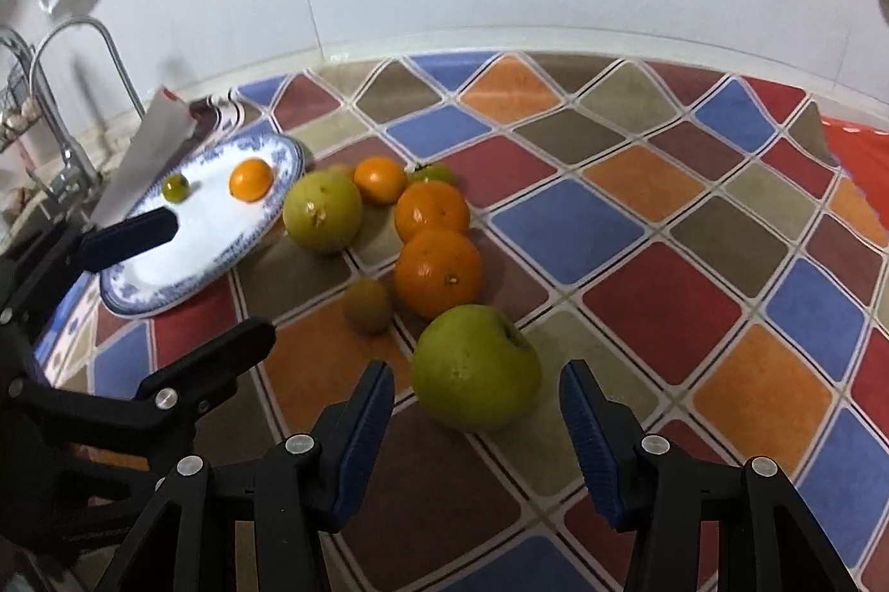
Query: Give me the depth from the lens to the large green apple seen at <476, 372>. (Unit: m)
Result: 0.129
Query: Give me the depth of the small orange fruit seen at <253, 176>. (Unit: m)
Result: 0.261
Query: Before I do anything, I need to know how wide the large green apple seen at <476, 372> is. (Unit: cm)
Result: 4.6
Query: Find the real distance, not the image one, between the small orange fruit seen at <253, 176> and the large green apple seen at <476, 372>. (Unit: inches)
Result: 9.4
